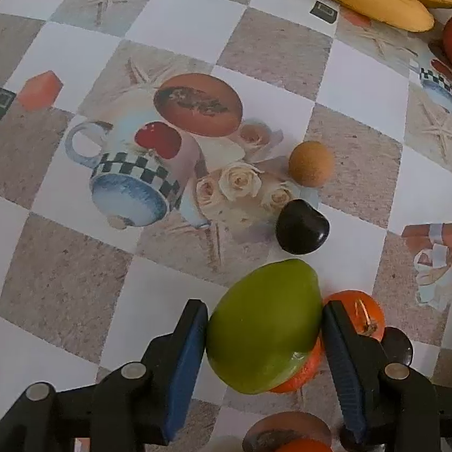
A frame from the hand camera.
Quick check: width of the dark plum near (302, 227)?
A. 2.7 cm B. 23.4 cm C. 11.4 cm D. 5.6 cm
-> A.
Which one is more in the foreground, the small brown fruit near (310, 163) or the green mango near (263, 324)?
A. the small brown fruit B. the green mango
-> B.
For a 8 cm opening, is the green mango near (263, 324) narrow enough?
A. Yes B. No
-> A.
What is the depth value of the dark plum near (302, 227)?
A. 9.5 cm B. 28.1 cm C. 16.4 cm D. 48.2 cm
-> C.
